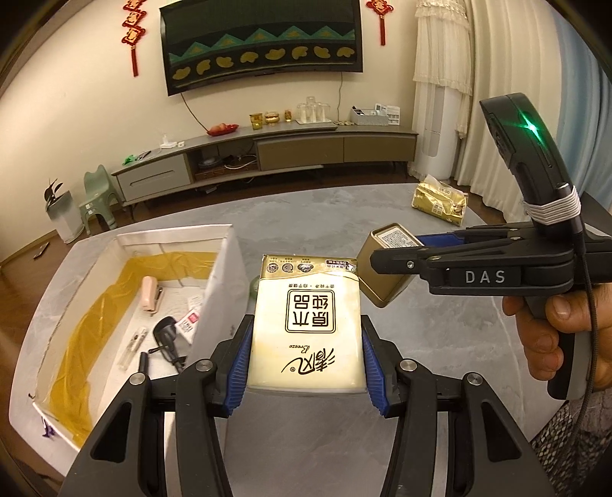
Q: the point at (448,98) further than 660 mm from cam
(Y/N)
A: Y
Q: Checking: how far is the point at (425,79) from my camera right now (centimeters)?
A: 111.2 cm
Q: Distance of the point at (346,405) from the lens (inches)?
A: 8.3 in
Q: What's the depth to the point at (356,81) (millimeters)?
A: 1369 mm
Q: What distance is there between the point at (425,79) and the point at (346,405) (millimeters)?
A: 1840 mm
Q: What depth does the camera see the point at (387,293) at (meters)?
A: 0.183 m
